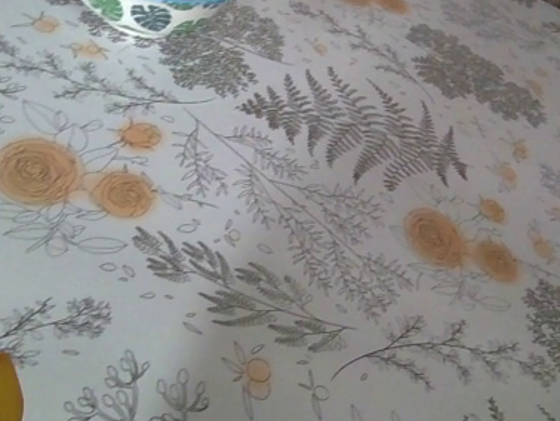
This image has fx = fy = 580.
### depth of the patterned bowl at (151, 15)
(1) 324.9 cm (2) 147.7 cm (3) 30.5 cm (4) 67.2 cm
(3)

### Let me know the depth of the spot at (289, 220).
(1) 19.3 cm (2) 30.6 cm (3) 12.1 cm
(2)

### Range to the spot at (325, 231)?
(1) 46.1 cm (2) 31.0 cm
(2)

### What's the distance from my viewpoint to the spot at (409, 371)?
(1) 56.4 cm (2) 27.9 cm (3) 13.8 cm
(2)

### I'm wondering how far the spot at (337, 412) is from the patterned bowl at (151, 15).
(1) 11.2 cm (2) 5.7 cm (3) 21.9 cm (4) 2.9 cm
(3)

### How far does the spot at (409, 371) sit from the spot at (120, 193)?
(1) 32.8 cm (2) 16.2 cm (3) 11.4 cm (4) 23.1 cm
(2)

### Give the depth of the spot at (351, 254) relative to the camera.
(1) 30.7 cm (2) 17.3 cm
(1)

